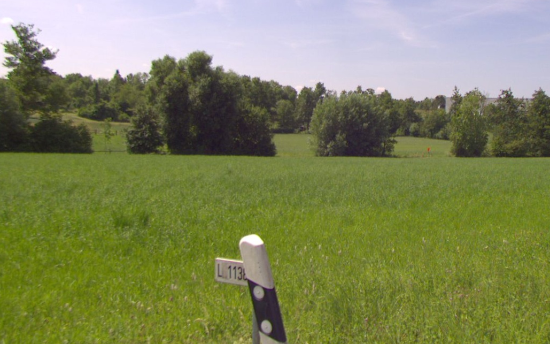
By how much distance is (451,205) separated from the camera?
11.0 m

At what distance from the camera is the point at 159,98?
69640mm

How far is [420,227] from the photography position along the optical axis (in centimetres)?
890

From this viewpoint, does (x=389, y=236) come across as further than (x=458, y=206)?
No

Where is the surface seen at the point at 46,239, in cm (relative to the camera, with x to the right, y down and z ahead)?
(-286, 81, 707)

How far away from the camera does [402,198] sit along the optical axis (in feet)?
42.4

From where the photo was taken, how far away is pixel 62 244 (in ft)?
22.7

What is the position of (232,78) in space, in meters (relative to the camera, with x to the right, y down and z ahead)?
(-5.55, -12.02, 71.61)

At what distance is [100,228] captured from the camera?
7640 millimetres

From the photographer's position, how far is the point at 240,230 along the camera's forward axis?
8.01 meters

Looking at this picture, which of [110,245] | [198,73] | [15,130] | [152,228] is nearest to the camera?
[110,245]

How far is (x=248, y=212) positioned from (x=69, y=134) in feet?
195

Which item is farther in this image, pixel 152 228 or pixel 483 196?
pixel 483 196

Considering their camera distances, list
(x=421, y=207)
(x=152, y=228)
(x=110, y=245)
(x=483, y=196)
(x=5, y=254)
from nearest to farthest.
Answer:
(x=5, y=254), (x=110, y=245), (x=152, y=228), (x=421, y=207), (x=483, y=196)

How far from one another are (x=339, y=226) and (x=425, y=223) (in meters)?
1.70

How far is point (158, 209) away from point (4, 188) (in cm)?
630

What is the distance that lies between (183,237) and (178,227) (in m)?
0.74

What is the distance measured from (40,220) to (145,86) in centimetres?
6582

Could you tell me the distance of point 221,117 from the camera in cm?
7092

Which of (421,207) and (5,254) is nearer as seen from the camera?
(5,254)

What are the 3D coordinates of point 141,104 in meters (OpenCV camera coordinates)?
(-16.48, -8.22, 68.23)

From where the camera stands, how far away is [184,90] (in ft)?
231

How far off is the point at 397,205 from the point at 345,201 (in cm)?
114
